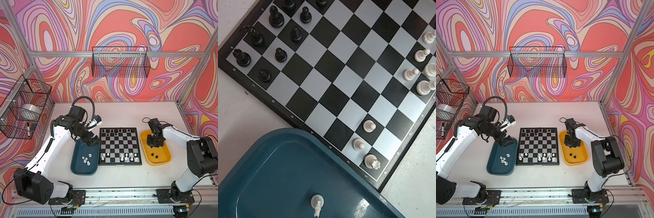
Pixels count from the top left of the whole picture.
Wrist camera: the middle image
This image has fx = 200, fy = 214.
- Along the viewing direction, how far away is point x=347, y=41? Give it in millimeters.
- around 291 mm
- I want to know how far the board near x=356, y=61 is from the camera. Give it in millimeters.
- around 291 mm
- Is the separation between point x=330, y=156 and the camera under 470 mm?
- yes
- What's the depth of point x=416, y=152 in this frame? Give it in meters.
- around 0.307 m
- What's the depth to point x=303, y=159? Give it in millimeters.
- around 286 mm
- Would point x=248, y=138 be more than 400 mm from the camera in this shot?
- no
